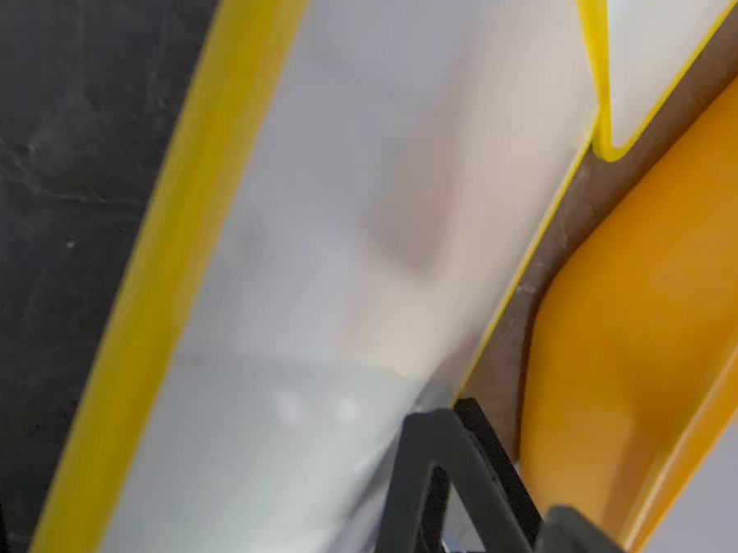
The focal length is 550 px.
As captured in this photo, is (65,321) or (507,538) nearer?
(65,321)

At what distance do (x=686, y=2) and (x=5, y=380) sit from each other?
0.27m

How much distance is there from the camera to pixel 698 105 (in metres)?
0.33

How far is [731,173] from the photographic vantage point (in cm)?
28.1

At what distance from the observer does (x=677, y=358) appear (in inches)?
9.30

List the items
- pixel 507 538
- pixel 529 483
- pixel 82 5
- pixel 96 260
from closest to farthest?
1. pixel 82 5
2. pixel 96 260
3. pixel 507 538
4. pixel 529 483

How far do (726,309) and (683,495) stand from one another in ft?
1.95

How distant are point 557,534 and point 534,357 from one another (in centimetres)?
19.5

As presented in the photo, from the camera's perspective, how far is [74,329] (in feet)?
0.33

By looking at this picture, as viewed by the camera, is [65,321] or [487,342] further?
[487,342]

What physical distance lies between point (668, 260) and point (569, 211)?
4.1cm

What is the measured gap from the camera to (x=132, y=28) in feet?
0.27

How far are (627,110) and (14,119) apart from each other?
0.768 feet

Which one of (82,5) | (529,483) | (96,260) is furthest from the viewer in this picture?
(529,483)

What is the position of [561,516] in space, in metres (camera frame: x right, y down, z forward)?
(0.030, 0.037, 0.103)

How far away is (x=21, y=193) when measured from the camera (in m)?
0.08

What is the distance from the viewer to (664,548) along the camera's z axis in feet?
2.39

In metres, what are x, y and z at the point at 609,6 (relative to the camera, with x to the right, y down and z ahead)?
(0.074, -0.081, 0.188)

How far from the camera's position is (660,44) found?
24.1 cm

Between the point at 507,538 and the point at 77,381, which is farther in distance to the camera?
the point at 507,538

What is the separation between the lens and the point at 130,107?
0.294 feet

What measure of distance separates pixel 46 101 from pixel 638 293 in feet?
0.78

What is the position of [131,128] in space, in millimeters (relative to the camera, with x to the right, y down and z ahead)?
(-43, -25, 91)
